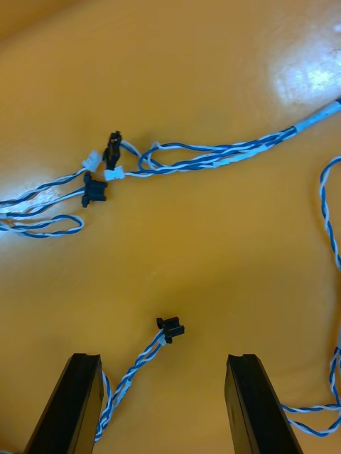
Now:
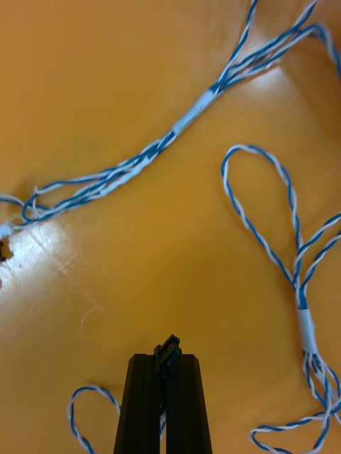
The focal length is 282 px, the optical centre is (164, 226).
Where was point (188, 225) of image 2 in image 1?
[276, 214]
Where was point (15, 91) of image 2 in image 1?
[164, 53]
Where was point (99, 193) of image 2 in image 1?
[211, 164]
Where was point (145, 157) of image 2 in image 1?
[263, 144]
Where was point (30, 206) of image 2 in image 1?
[145, 159]
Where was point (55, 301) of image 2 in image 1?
[137, 248]
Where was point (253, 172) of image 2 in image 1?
out of view
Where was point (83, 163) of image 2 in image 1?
[204, 134]
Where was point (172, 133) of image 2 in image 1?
[294, 130]
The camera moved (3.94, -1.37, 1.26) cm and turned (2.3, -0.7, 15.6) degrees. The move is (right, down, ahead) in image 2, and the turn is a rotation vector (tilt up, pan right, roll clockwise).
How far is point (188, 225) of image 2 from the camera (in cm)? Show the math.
Match in image 1: (276, 214)
Lens distortion: small
Without the rotation = (276, 214) rotated by (-2.3, 0.7, -15.6) degrees = (274, 195)
Disparity in x = 274 - 188 = 86 px
Pixels from centre = 274 - 164 = 110 px
Depth = (focal length * move right - pixels from centre * move ahead) / disparity = (282 * 3.94 - 110 * 1.26) / 86 = (1111.08 - 138.6) / 86 = 972.48 / 86 = 11.3 cm
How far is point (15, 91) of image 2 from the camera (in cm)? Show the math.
Match in image 1: (164, 53)
Lens distortion: small
Without the rotation = (164, 53) rotated by (-2.3, 0.7, -15.6) degrees = (123, 74)
Disparity in x = 123 - 15 = 108 px
Pixels from centre = 123 - 164 = -41 px
Depth = (focal length * move right - pixels from centre * move ahead) / disparity = (282 * 3.94 - (-41) * 1.26) / 108 = (1111.08 - (-51.66)) / 108 = 1162.74 / 108 = 10.8 cm
